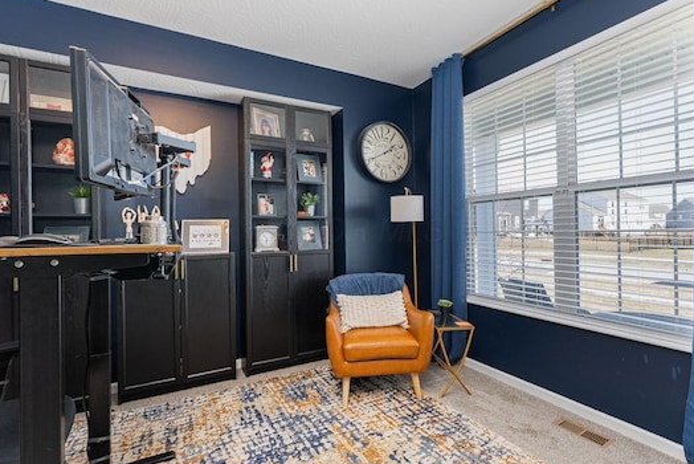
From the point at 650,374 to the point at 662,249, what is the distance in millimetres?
698

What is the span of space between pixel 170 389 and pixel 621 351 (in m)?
3.08

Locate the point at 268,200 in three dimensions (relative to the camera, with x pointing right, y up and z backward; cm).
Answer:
(-73, 29, -331)

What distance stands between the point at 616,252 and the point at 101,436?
299 centimetres

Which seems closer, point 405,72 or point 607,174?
point 607,174

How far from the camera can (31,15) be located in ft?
7.61

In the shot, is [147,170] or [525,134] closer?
[147,170]

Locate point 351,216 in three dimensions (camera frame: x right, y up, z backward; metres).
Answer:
(0.05, 0.15, -3.43)

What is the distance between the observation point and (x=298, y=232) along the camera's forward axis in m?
3.37

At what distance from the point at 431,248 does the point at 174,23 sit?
2.79 metres

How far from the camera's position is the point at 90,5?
7.91 feet

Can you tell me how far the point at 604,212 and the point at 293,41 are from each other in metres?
2.59

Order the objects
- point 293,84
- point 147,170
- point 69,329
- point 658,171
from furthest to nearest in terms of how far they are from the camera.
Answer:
point 293,84 > point 69,329 > point 658,171 > point 147,170

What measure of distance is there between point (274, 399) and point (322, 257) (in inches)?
50.5

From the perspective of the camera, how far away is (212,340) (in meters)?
2.88

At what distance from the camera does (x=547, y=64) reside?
2.44 m

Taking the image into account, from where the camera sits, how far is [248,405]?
2.48 m

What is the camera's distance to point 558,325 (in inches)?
93.8

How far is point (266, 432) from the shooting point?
6.95ft

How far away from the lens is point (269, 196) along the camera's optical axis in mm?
3361

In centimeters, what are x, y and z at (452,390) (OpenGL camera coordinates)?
(79, -119, -262)

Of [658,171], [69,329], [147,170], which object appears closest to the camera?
[147,170]

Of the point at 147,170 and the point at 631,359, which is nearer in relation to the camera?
the point at 147,170
